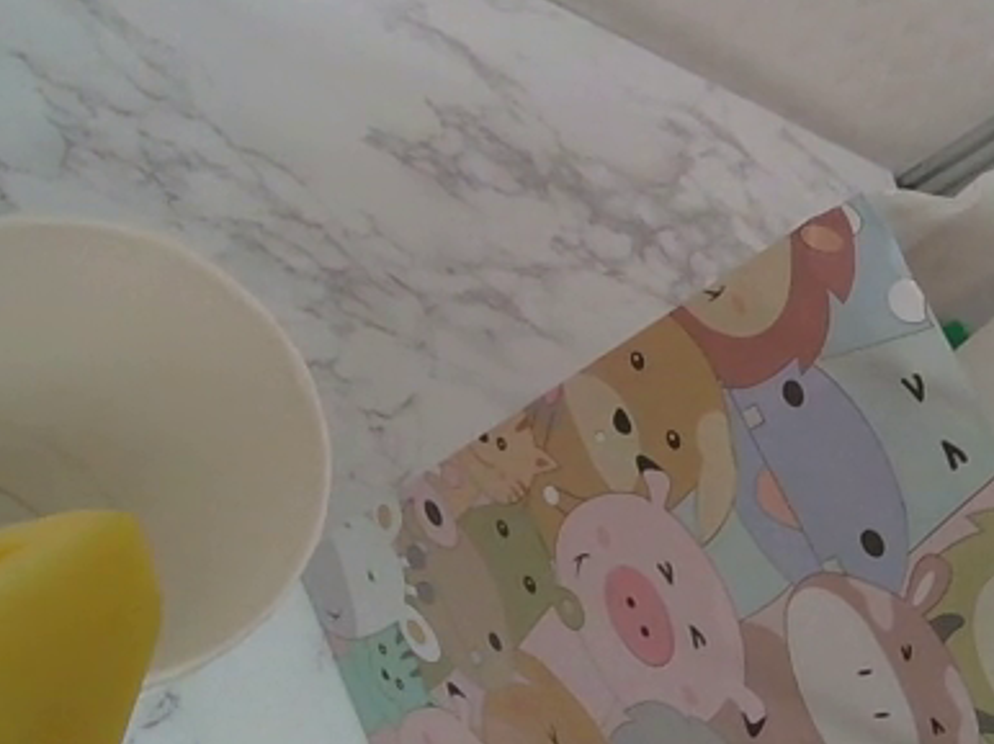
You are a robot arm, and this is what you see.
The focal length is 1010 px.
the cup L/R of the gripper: left
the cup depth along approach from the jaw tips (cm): 9.7
